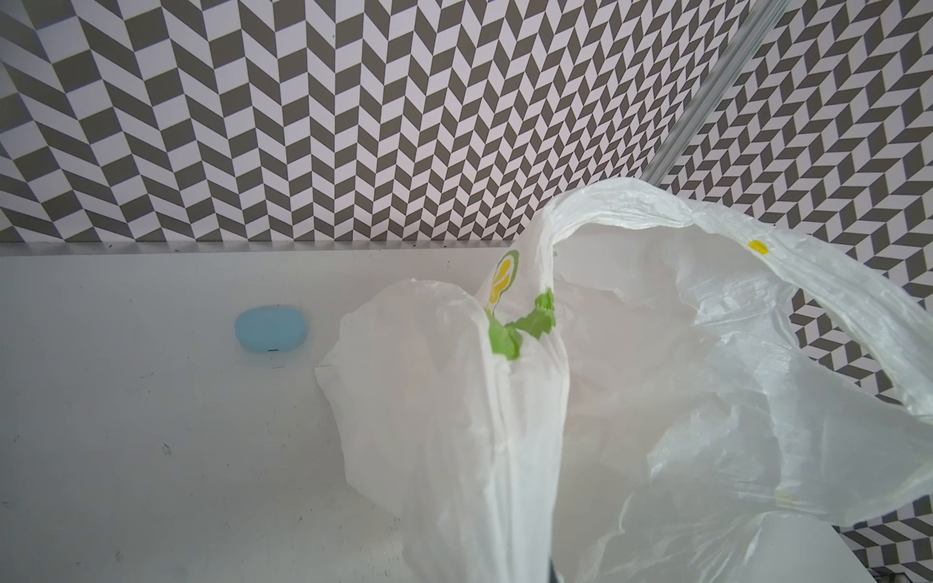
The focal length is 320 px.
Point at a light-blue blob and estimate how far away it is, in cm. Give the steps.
Position in the image: (270, 329)
Opposite edges: (271, 305), (271, 351)
Apparent span = 351 - 305 = 46 px
Real span ~ 4.8 cm
Distance from the camera = focal length * real span / apparent span = 320 * 4.8 / 46 = 33.4 cm
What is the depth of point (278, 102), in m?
0.332
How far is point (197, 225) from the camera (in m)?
0.380
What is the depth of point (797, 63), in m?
0.490
